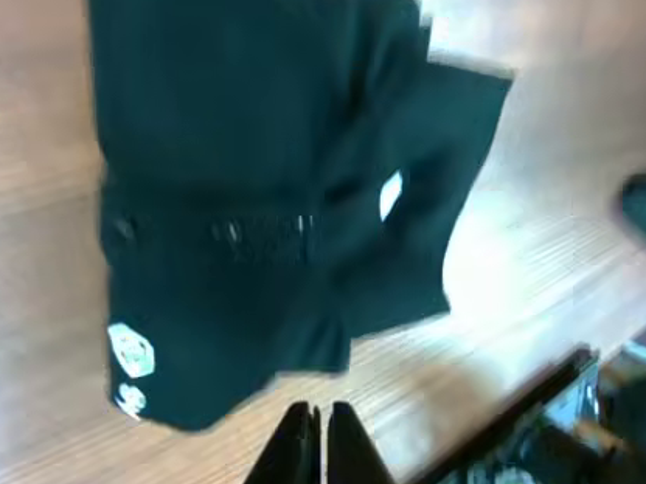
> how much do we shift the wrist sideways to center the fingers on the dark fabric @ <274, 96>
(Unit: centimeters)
2.3 left
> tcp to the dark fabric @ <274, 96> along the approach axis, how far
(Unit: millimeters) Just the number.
162
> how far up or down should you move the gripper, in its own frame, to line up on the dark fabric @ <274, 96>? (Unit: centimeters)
3.4 up
